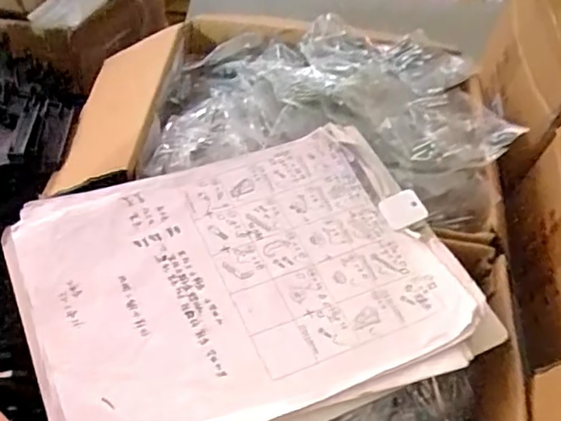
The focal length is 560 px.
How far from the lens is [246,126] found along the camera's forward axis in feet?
1.765

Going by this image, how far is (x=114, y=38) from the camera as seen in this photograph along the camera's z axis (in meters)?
0.789

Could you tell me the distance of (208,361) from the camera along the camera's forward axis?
1.256ft

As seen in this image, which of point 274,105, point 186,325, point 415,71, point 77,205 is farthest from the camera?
point 415,71

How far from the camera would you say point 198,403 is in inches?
14.24

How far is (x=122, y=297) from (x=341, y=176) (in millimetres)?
212

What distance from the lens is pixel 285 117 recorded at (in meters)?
0.543

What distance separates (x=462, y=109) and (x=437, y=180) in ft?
0.348

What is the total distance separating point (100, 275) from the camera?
0.406 meters

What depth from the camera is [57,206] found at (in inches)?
17.22

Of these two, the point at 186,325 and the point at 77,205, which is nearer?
the point at 186,325

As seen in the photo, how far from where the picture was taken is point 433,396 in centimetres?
43.6

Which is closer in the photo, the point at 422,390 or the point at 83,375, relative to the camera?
the point at 83,375

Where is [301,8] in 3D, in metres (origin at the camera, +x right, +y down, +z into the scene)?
(0.031, -0.335, 0.963)

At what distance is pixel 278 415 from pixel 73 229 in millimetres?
208

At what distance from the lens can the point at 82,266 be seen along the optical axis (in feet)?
1.338

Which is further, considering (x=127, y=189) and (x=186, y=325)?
(x=127, y=189)

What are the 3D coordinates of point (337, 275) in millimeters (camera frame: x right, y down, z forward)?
(43, 50, 440)

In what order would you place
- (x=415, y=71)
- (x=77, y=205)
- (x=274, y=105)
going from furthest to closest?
(x=415, y=71)
(x=274, y=105)
(x=77, y=205)

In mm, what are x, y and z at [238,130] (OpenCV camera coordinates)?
(-42, -76, 540)

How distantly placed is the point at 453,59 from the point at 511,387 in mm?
356

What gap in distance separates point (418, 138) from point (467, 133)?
0.049 metres

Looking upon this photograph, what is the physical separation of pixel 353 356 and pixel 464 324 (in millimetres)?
83
